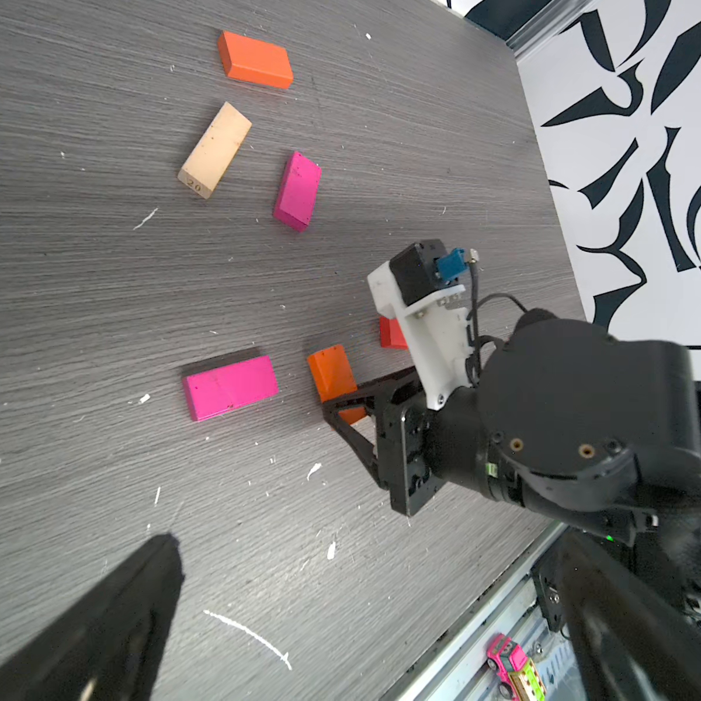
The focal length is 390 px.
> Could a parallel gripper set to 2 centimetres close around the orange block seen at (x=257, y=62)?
no
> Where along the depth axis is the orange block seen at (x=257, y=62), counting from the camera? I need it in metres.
0.338 metres
